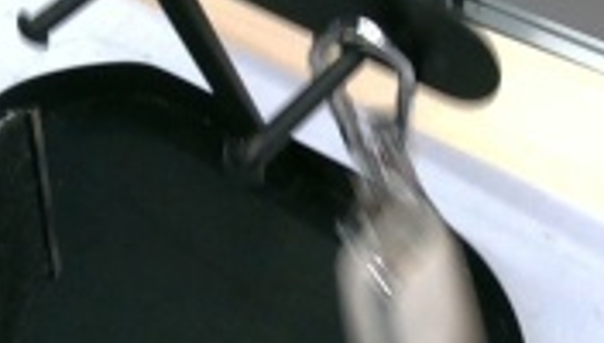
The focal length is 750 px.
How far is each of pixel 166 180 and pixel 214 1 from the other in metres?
0.14

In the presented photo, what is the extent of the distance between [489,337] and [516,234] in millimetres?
48

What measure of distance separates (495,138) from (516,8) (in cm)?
90.3

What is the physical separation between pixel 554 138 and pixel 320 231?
0.12 meters

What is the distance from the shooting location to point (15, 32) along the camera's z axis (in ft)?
1.47

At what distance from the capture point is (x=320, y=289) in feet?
1.03

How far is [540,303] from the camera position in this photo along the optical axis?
293 mm

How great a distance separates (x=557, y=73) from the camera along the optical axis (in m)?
0.37

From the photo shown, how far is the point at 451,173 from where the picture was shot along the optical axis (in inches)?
13.15

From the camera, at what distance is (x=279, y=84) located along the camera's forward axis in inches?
15.52

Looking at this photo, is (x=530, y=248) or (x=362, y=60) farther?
(x=530, y=248)

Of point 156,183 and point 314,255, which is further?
point 156,183

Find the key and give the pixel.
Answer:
[406,303]

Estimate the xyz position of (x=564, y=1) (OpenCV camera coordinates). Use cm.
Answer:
(42.3, -27.4, 117.2)

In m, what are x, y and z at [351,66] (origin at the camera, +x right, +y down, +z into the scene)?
(0.010, -0.020, 0.142)

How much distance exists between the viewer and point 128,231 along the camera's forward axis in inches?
13.78

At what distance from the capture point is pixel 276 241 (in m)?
0.33

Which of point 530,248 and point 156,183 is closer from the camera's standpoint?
point 530,248
